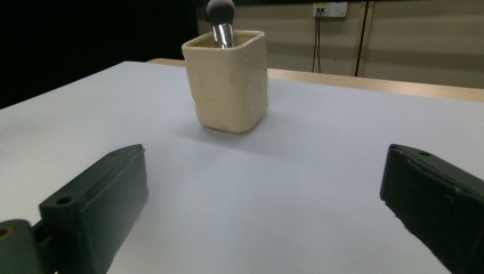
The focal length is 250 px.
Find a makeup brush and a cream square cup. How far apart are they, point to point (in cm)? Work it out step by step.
Makeup brush: at (220, 17), depth ≈ 30.5 cm
Cream square cup: at (226, 71), depth ≈ 26.2 cm
Gap across the image ≈ 7.8 cm
Depth gap = 30.5 − 26.2 = 4.3 cm
Total distance = √(gap across the image² + depth gap²) = √(7.8² + 4.3²) = 8.9 cm
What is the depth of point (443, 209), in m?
0.068
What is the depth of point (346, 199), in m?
0.213
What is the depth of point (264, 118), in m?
0.341
